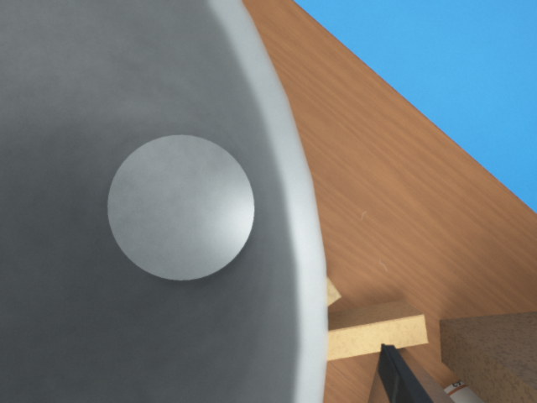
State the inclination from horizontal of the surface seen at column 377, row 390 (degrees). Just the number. 90
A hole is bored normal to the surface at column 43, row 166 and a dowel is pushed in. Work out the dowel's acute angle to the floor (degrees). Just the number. 3
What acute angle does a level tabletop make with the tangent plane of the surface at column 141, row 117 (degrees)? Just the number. 87
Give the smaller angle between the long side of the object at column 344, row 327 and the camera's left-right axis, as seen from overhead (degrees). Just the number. 9
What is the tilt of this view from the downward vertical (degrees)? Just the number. 3
